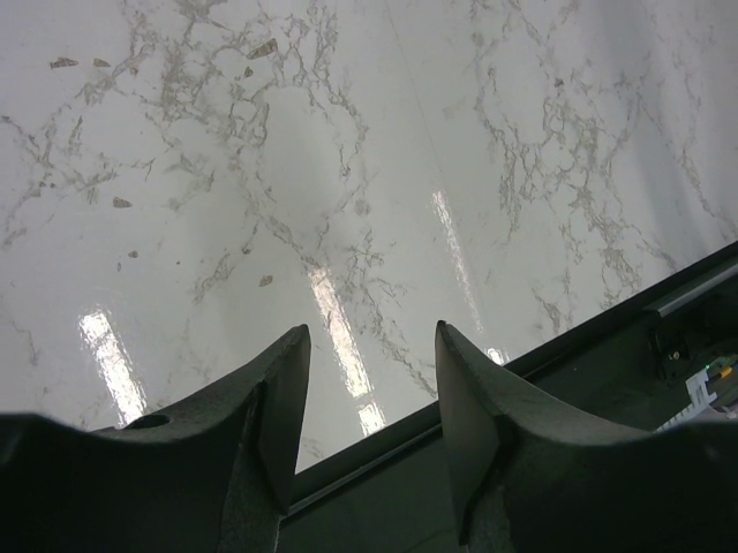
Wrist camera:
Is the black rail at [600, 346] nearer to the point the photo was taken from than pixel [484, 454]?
No.
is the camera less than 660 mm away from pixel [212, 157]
Yes.
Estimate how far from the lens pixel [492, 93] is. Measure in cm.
About 40.4 cm.
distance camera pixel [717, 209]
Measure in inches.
About 20.8 in.
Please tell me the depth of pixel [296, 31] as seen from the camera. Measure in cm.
About 33.6 cm.
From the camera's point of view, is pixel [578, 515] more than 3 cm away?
Yes.
